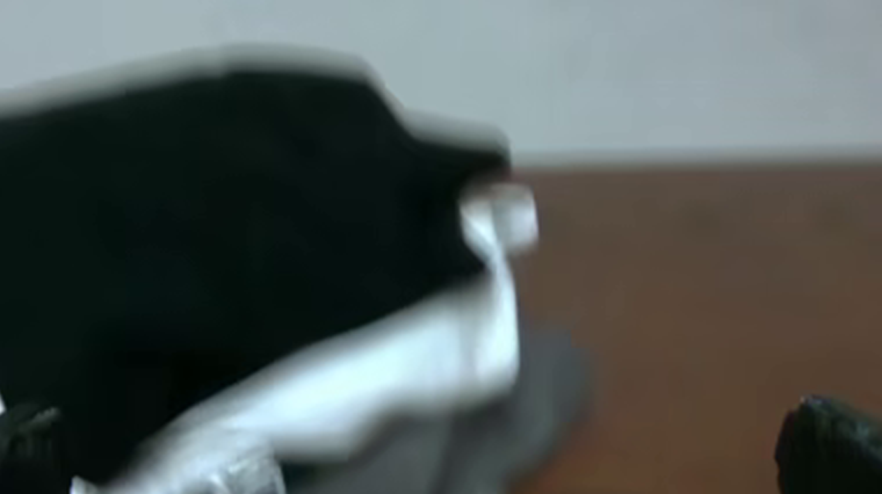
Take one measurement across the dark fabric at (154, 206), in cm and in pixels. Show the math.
Actual size ≈ 10.0 cm
Edges: (95, 100), (247, 374)
Apparent size = √((247 - 95)² + (374 - 100)²) = 313 px
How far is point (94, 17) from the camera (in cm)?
59.3
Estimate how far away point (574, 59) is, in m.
0.597
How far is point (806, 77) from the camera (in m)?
0.600
